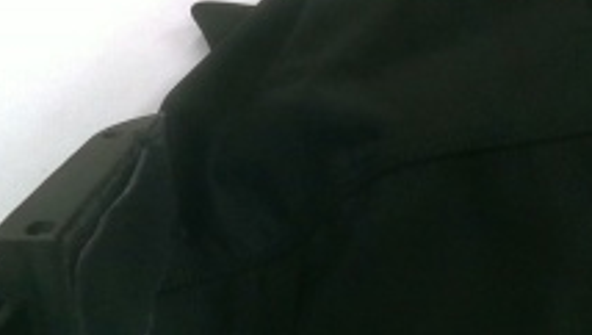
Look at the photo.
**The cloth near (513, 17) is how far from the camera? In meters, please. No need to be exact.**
0.22 m.

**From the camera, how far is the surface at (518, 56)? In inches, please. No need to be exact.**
8 in.

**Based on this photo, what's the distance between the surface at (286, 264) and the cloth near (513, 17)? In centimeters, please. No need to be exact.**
13 cm.

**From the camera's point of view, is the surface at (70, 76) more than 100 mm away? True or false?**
True.

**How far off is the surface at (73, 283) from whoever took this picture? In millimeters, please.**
67 mm.

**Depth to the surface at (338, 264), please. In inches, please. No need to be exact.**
6 in.

